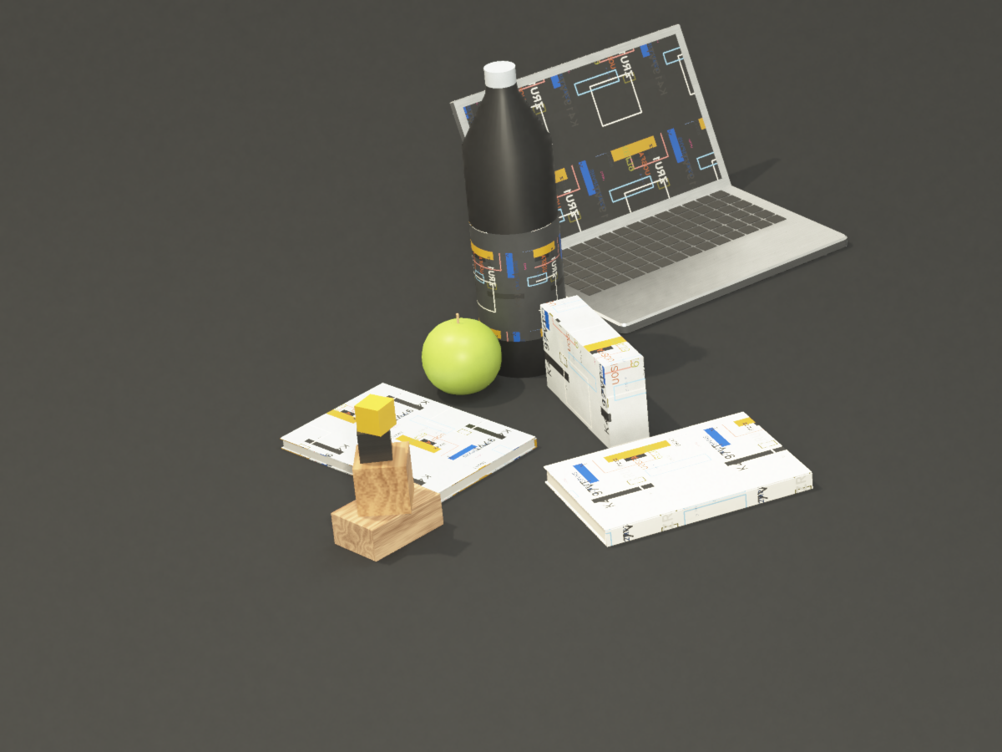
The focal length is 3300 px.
From the look of it, the spot at pixel (784,243) is 3.45 m from the camera.
The block at (375,414) appears at a camera distance of 2.92 m.
The range from the camera to the spot at pixel (146,558) is 2.99 m.
